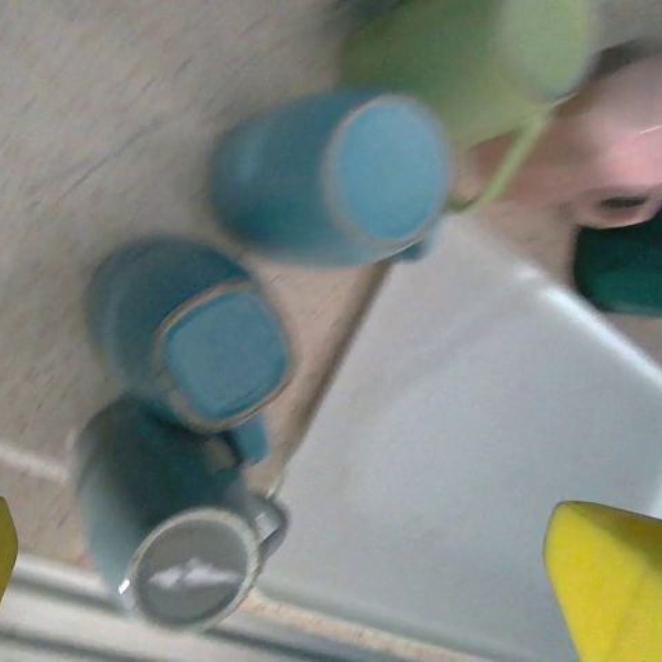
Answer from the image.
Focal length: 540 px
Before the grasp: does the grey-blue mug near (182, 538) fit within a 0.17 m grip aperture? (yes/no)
Yes
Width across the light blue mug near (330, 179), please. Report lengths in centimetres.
6.7
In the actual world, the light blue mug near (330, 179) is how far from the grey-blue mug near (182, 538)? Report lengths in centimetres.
14.1
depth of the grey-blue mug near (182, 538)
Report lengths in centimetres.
19.6
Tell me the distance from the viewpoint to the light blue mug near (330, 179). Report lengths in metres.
0.193
